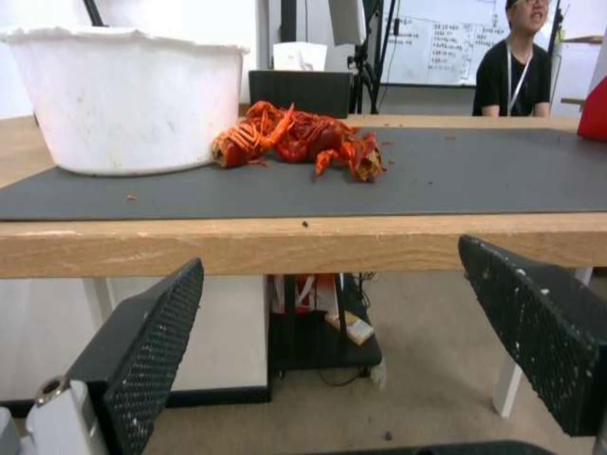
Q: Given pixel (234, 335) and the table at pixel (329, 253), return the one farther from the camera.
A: pixel (234, 335)
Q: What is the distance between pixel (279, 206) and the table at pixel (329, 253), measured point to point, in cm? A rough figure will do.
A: roughly 5 centimeters
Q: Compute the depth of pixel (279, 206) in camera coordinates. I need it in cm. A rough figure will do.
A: roughly 23 centimeters
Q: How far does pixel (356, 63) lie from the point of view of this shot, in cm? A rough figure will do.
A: roughly 203 centimeters
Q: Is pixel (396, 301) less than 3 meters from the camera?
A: yes
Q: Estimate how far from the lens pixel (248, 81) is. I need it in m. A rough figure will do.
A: roughly 0.75 meters
